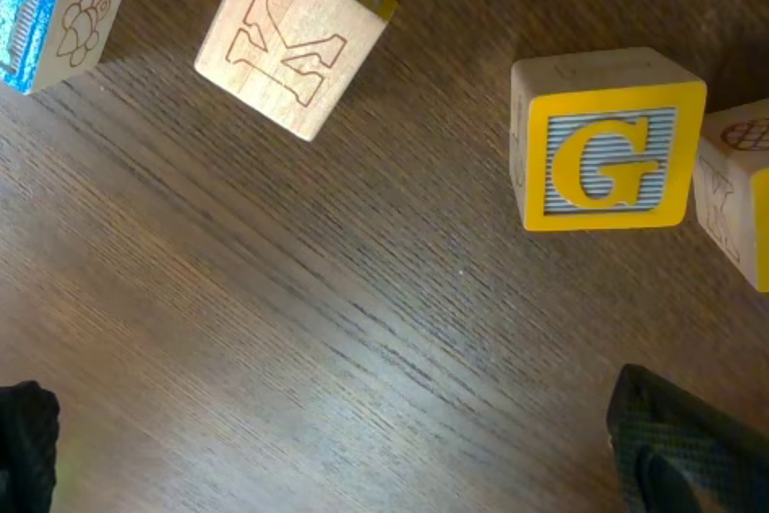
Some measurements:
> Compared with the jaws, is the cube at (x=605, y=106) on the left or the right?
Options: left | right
right
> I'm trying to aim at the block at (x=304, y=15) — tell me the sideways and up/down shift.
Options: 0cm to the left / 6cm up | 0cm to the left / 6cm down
0cm to the left / 6cm up
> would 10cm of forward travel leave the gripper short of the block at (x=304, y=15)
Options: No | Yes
No
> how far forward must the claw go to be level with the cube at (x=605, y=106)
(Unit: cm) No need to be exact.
3cm
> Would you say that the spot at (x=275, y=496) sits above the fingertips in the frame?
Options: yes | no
no
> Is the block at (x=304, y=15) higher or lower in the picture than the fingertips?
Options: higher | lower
higher
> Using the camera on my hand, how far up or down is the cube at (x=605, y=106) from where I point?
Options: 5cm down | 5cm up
5cm up
